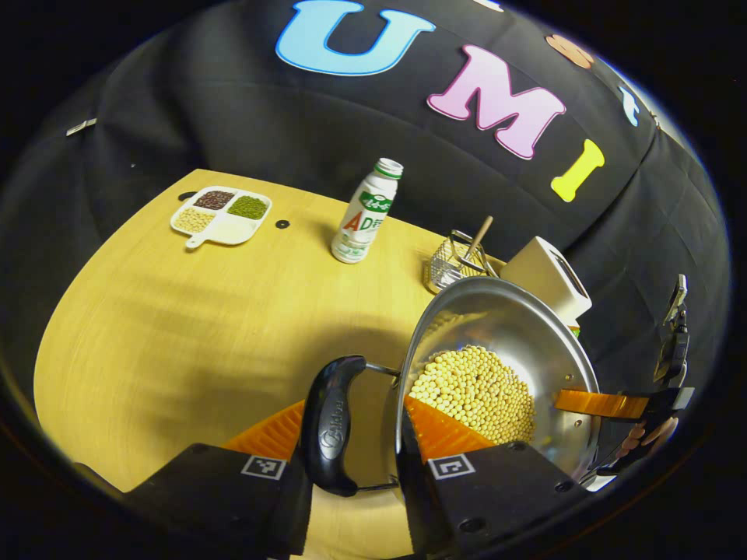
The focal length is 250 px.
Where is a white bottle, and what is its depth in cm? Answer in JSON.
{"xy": [373, 195], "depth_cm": 33.1}
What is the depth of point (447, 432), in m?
0.089
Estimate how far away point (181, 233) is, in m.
0.337
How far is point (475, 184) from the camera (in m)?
0.587
